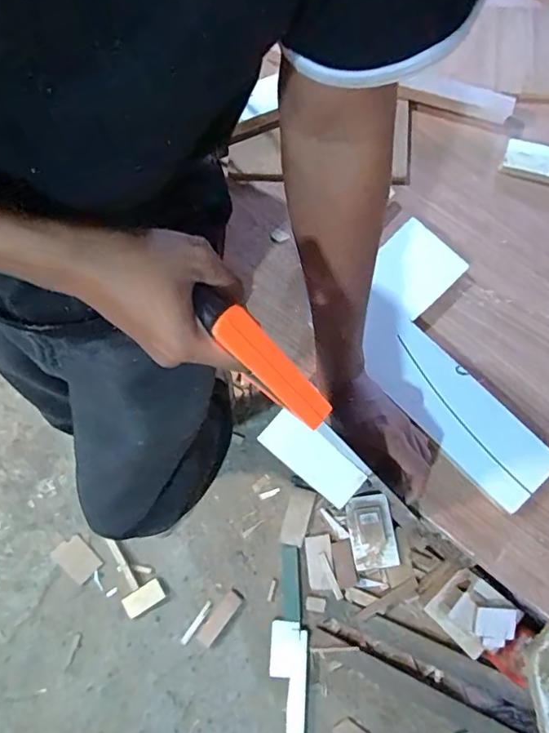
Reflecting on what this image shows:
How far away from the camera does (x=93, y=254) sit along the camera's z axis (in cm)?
30.2

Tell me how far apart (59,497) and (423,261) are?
3.507 feet

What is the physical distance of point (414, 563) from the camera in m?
1.149

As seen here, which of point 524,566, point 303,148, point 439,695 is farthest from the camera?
point 439,695

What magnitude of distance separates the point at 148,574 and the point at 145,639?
142 mm

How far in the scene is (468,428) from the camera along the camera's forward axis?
1.692 feet

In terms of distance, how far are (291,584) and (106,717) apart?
0.507 meters

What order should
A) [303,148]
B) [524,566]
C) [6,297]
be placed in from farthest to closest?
[524,566] > [6,297] > [303,148]

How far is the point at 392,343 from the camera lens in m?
0.548

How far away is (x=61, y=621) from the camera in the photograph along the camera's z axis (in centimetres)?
118.8

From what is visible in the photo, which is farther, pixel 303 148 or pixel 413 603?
pixel 413 603

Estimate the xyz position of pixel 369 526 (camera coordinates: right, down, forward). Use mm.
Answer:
(220, 369, 1159)

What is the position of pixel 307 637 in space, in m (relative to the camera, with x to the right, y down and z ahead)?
(0.075, 0.617, 1.140)

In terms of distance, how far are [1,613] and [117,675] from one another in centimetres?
31.2

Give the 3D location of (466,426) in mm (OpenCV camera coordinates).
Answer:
(196, 61, 516)

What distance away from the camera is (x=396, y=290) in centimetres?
56.3

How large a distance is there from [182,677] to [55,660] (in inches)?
11.80

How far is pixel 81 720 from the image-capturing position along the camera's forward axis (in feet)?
3.700

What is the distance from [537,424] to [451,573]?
2.413 feet

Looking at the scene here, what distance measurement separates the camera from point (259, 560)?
1196 millimetres

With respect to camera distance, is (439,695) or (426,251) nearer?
(426,251)

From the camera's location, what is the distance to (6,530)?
1.233 metres

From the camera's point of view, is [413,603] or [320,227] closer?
[320,227]
